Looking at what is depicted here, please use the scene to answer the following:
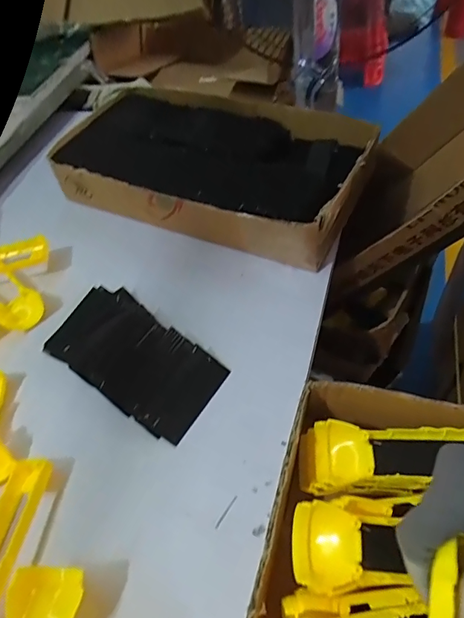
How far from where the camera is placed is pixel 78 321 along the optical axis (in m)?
0.499

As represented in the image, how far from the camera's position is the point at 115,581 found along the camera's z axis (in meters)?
0.346

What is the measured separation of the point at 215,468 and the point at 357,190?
13.83 inches

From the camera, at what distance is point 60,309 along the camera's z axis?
1.736 ft

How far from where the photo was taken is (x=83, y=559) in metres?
0.355

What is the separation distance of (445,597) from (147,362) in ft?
1.022

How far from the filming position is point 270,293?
0.518 m

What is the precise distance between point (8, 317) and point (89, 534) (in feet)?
0.902

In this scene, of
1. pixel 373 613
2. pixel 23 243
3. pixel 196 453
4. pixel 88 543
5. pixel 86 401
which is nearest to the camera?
pixel 373 613

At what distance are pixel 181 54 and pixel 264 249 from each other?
667 millimetres

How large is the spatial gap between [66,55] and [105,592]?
2.950 feet

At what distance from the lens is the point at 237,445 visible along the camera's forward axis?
1.342 feet

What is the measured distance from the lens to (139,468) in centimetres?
39.9

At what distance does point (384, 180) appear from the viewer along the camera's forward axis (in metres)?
0.634

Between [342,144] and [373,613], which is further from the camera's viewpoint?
[342,144]

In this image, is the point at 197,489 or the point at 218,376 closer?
the point at 197,489

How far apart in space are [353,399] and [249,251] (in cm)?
22.7

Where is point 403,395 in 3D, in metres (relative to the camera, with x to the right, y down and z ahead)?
(0.145, 0.073, 0.374)

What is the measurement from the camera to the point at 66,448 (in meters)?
0.421

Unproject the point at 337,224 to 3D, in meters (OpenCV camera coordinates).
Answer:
(0.125, -0.101, 0.525)

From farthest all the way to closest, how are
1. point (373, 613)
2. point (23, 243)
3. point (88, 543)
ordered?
1. point (23, 243)
2. point (88, 543)
3. point (373, 613)

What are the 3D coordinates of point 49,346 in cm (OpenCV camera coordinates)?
(-20.0, 4.1, 48.5)

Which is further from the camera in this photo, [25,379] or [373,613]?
[25,379]
